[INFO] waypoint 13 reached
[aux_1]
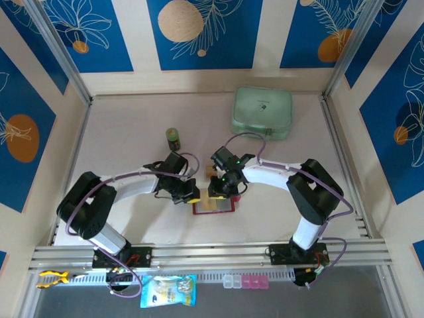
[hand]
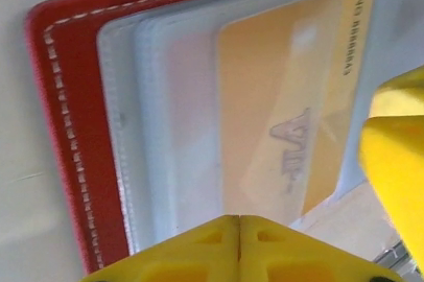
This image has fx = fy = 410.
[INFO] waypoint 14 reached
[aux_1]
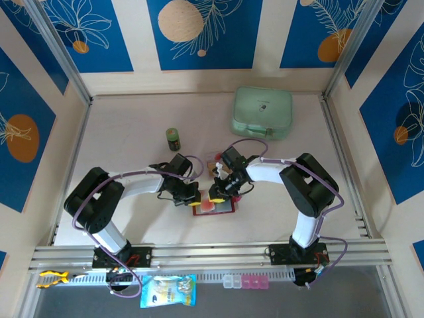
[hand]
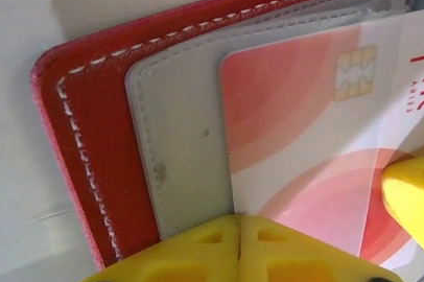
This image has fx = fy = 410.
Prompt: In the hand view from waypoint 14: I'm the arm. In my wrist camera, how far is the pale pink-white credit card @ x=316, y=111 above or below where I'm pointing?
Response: Up by 3.1 cm

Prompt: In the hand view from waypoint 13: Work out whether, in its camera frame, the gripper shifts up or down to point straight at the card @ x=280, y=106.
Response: Up

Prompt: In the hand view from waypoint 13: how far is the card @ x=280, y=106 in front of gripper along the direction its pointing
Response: 2.8 cm

